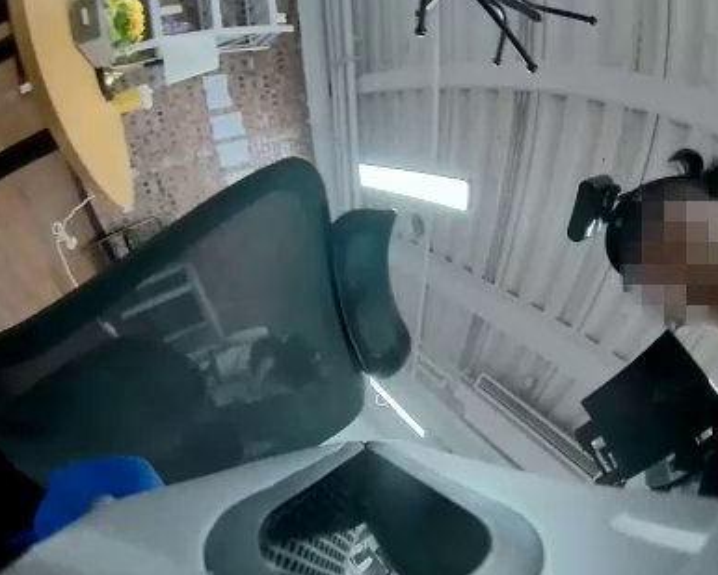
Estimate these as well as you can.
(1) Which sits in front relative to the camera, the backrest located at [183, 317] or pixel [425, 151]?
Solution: backrest located at [183, 317]
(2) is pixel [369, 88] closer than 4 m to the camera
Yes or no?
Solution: yes
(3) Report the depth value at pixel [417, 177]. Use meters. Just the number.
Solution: 1.80
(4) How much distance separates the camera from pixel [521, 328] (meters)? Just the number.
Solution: 2.01
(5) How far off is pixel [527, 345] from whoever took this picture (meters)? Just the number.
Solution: 2.01
